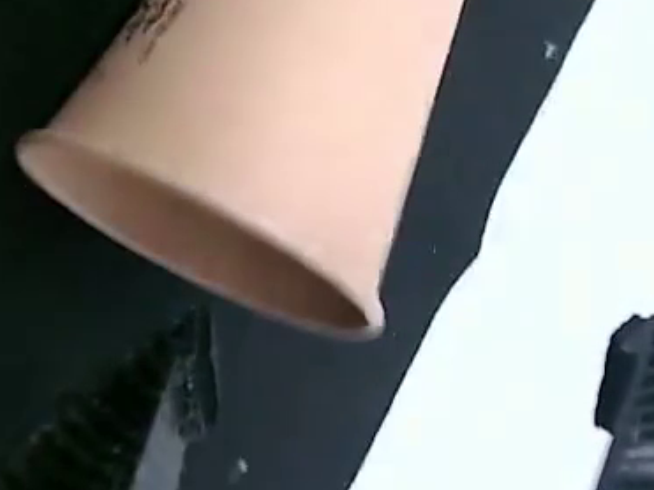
Which one's further back, the spot at pixel (96, 466) or the spot at pixel (50, 240)? Return JSON. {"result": "spot at pixel (50, 240)"}
Let me know the depth of the spot at pixel (404, 487). (Unit: mm) Return JSON. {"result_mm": 337}
Tell me which of the spot at pixel (600, 205) and the spot at pixel (22, 133) sits nearer to the lens. Return JSON. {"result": "spot at pixel (22, 133)"}
At what distance from the camera does the spot at pixel (52, 238) appear, in mm? Return JSON. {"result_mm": 167}
